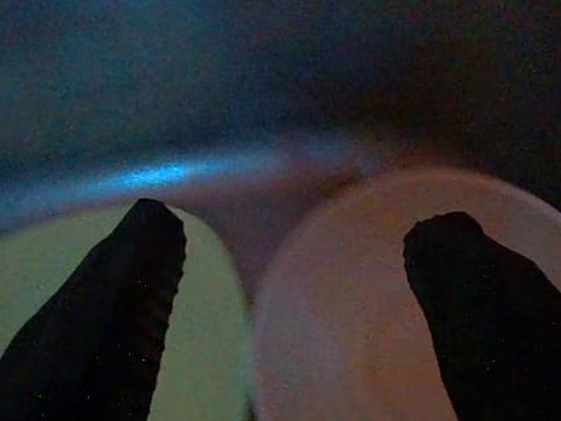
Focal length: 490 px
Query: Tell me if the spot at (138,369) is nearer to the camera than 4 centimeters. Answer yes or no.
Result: No.
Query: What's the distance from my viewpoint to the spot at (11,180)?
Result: 30.4 centimeters.
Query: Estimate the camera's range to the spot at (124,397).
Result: 6.9 centimeters.
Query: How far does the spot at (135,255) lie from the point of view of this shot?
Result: 7.9 centimeters.
